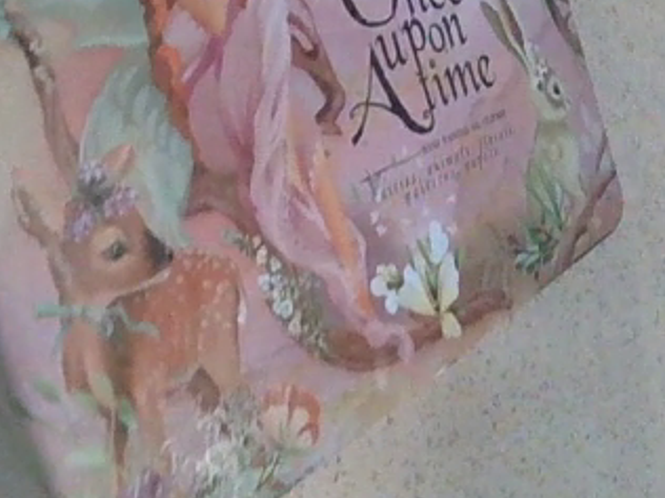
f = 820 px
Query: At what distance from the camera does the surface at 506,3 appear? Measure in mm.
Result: 274 mm.
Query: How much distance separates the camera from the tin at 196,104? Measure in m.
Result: 0.179 m.
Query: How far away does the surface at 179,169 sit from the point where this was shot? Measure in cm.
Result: 17.5 cm.
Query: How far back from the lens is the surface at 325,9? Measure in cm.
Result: 21.2 cm.
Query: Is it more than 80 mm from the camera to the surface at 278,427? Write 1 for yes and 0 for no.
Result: 1
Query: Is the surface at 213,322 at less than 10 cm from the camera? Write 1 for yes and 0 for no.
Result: 0
